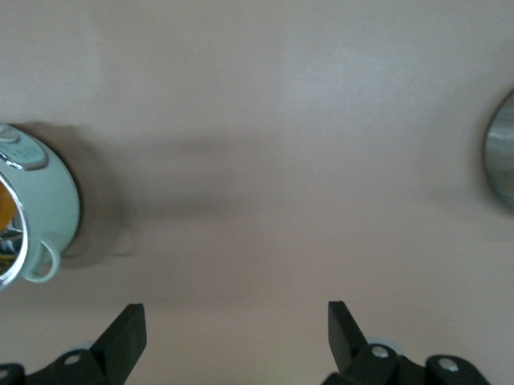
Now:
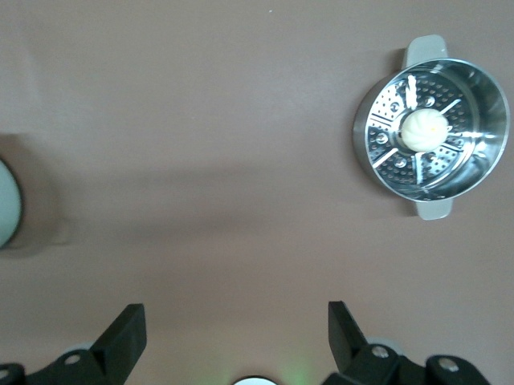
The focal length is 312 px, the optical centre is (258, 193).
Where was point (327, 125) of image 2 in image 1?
[456, 128]
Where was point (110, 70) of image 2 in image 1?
[194, 50]
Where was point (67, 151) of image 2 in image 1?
[135, 148]
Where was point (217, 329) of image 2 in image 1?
[295, 354]
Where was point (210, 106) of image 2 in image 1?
[314, 99]
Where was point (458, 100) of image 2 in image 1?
out of view
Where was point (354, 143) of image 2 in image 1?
[486, 154]
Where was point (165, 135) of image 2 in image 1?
[255, 133]
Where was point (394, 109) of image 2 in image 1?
out of view
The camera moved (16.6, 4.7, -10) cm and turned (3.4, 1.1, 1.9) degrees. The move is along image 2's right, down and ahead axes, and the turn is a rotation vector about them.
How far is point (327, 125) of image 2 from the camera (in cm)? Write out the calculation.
Match in image 1: (456, 128)
Lens distortion: small
Without the rotation = (456, 128) rotated by (-3.4, -1.1, -1.9) degrees = (444, 141)
Parallax in x = 444 - 327 = 117 px
Pixels from centre = 444 - 258 = 186 px
Depth = (focal length × move right - pixels from centre × move ahead) / parallax = (312 × 16.6 - 186 × (-10)) / 117 = (5179.2 - (-1860)) / 117 = 7039.2 / 117 = 60.2 cm
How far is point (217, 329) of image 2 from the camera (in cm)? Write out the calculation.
Match in image 1: (295, 354)
Lens distortion: small
Without the rotation = (295, 354) rotated by (-3.4, -1.1, -1.9) degrees = (296, 377)
Parallax in x = 296 - 217 = 79 px
Pixels from centre = 296 - 258 = 38 px
Depth = (focal length × move right - pixels from centre × move ahead) / parallax = (312 × 16.6 - 38 × (-10)) / 79 = (5179.2 - (-380)) / 79 = 5559.2 / 79 = 70.4 cm
